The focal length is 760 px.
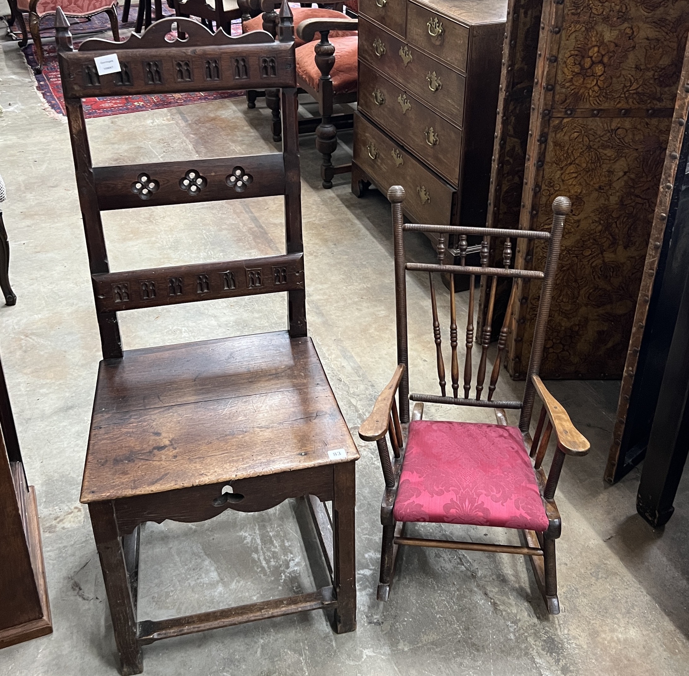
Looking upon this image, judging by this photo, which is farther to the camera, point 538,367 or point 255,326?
point 255,326

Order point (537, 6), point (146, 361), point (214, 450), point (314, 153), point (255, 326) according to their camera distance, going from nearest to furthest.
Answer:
point (214, 450) < point (146, 361) < point (537, 6) < point (255, 326) < point (314, 153)

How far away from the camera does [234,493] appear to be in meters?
1.70

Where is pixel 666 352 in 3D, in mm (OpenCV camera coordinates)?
(991, 44, 2338)

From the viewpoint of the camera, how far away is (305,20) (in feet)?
15.3

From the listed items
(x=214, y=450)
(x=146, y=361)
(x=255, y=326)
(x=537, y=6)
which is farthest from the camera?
(x=255, y=326)

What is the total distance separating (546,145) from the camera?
253cm

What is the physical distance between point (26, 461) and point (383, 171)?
7.45 ft

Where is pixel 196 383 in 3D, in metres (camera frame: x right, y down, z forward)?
(-0.38, 0.12, 1.97)

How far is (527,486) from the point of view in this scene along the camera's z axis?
1921 millimetres

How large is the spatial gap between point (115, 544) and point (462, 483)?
0.84 meters

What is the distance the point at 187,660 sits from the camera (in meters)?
1.93

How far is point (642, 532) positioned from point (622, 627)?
0.38 m

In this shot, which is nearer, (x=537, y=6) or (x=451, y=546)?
(x=451, y=546)

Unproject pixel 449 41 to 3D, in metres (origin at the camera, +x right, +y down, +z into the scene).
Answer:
(0.42, -1.19, 3.06)

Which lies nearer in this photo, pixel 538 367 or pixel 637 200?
pixel 538 367

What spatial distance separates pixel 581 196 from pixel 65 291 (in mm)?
2315

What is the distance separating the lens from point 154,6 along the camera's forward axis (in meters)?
8.45

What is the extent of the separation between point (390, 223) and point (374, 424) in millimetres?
2638

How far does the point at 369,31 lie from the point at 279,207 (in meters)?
1.10

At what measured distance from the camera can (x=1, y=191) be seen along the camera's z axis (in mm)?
3180

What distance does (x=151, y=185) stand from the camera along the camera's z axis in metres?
1.89

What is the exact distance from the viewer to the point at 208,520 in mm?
2219
